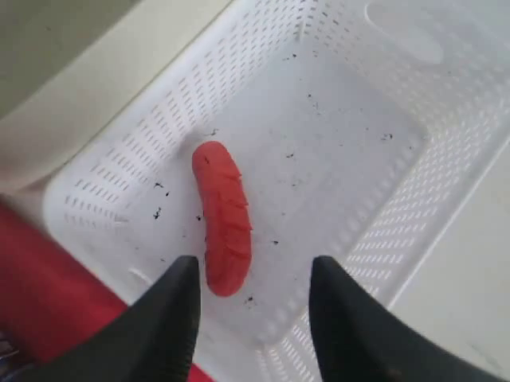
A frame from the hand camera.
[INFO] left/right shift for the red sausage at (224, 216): left: 2cm
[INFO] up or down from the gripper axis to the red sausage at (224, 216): down
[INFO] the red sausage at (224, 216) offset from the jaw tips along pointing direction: 11cm
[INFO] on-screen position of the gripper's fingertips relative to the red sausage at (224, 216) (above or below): below
